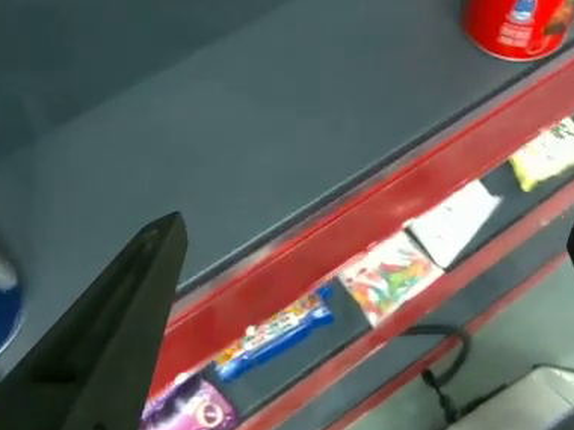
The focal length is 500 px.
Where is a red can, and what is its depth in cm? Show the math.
Position in the image: (523, 5)
Opposite edges: (465, 17), (573, 17)
Size in pixels = 573 - 465 = 108 px
Real size ~ 6.2 cm
Distance from the camera = focal length * real size / size in pixels = 500 * 6.2 / 108 = 28.7 cm
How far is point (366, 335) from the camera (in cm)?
67.3
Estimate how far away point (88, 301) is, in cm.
9.3
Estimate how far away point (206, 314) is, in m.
0.27
